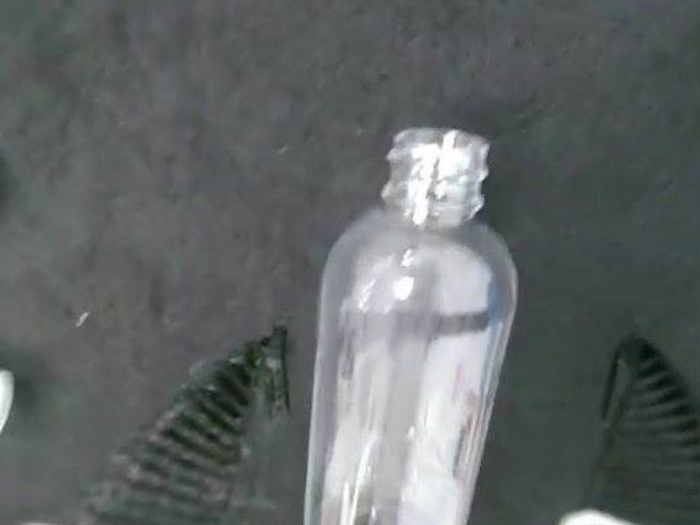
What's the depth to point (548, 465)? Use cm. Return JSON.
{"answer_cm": 17}
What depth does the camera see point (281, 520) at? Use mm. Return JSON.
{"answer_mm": 179}
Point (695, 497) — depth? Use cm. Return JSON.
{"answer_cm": 8}
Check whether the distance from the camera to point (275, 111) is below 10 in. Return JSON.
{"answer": true}
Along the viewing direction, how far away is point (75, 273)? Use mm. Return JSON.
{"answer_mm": 147}
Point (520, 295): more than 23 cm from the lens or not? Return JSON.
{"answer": false}
